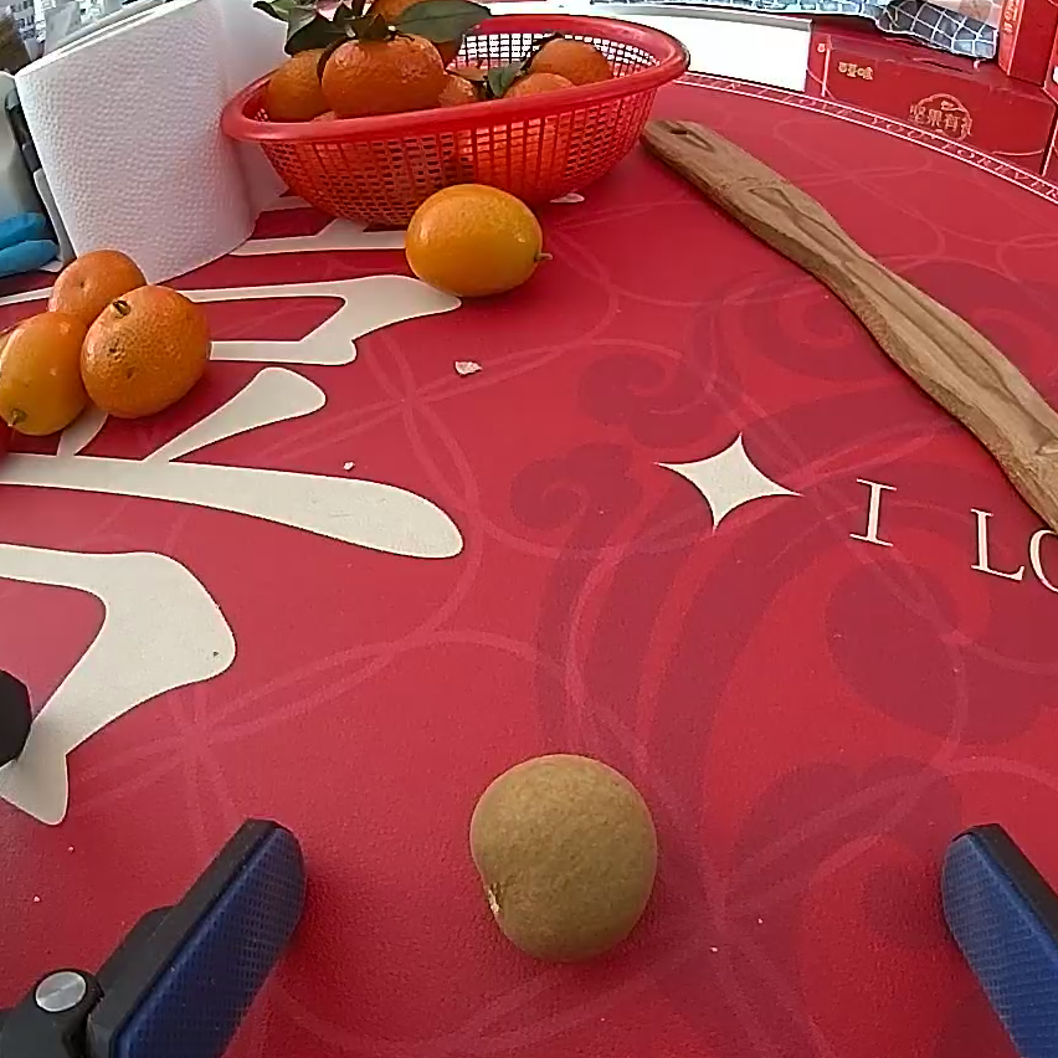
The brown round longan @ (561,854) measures 0.9 inches across.
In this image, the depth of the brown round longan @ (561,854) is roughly 3.6 inches.
